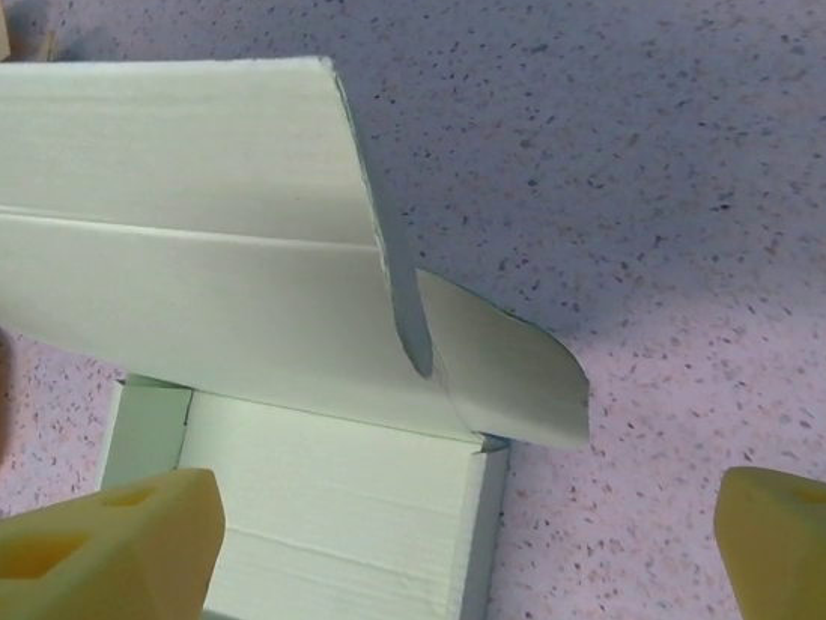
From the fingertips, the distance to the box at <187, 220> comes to 73 mm.
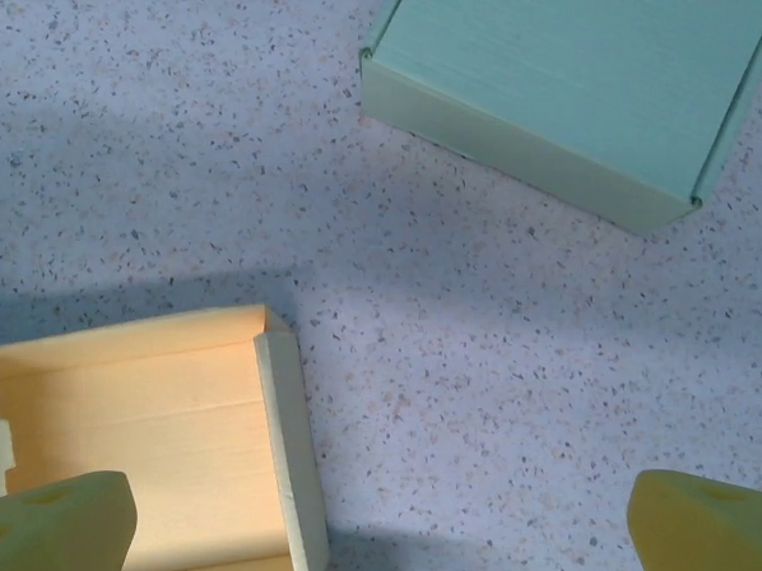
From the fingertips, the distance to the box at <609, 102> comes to 184 mm.
